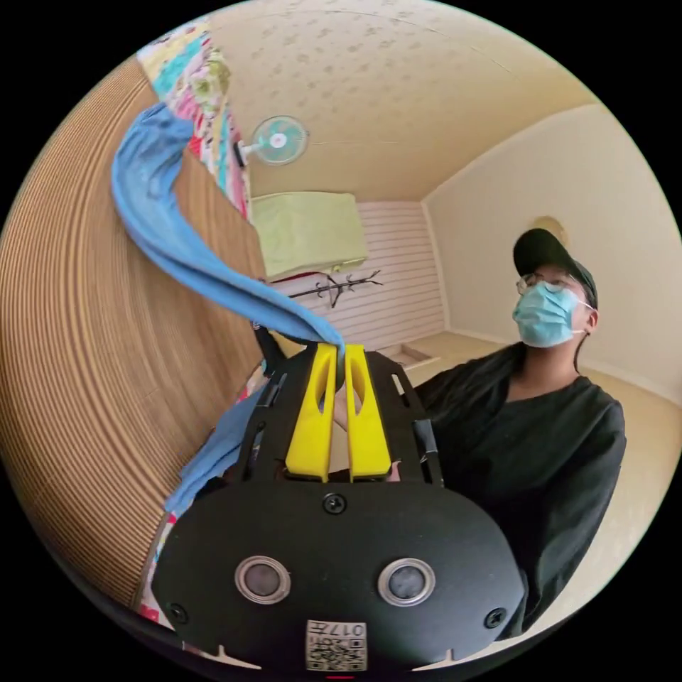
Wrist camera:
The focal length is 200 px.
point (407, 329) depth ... 284 cm
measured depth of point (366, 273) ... 246 cm
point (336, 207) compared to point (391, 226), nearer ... point (336, 207)
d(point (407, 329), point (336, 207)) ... 190 cm
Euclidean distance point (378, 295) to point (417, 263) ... 75 cm
